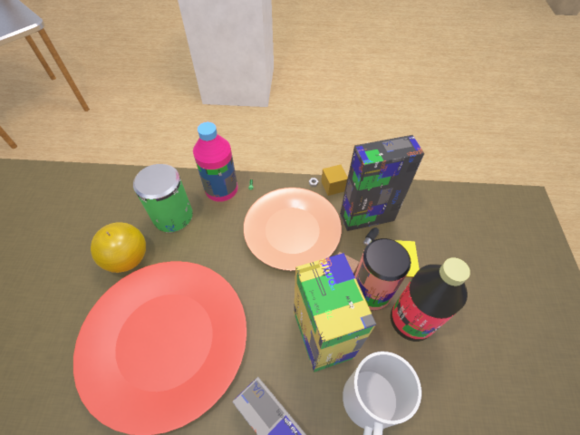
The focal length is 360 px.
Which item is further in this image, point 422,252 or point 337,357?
point 422,252

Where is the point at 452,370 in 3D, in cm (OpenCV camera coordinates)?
(23.9, 22.4, 52.9)

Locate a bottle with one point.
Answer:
(430, 299)

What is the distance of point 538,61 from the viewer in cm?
216.2

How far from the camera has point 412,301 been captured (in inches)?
18.66

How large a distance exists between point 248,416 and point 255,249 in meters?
0.26

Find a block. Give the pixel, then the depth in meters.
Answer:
(333, 179), 0.680 meters

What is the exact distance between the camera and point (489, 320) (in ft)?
1.87

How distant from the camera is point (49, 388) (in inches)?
20.21

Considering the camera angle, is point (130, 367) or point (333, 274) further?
point (130, 367)

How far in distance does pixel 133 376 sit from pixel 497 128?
196.0cm

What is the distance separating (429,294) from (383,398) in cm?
17.4

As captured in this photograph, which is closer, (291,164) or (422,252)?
(422,252)

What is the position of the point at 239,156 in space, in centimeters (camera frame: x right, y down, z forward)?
(-24.0, -29.2, 172.0)

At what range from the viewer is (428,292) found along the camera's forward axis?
447 mm

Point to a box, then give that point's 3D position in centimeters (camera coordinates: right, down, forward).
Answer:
[379,180], at (13.7, -5.6, 55.3)

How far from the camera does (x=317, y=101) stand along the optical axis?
194.8 cm

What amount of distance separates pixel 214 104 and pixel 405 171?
158.3cm

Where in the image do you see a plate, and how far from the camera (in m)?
(292, 227), 0.661 m

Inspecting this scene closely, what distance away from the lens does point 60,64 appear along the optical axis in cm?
166.9

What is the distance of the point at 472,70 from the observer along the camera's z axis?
2109 mm
